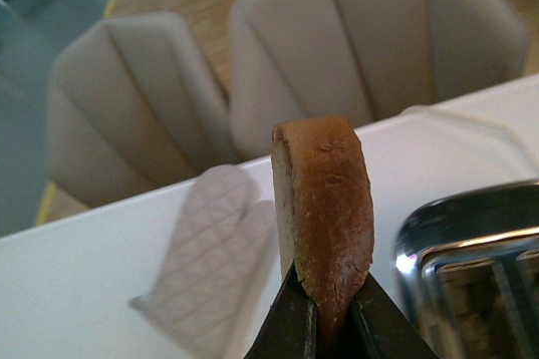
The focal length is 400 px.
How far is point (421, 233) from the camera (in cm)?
29.8
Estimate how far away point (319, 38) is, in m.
0.693
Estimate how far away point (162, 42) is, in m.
0.730
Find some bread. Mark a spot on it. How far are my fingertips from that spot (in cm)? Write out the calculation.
Where the fingertips would meet: pixel (324, 260), depth ≈ 10.0 cm
Bread: pixel (320, 181), depth ≈ 8.6 cm
Ahead = object depth - fingertip depth = 8.6 - 10.0 = -1.4 cm
Right of the fingertips ≈ -0.2 cm
Down from the fingertips ≈ -2.0 cm
Distance = √(ahead² + right² + down²) = √((-1.4)² + (-0.2)² + (-2.0)²) = 2.4 cm
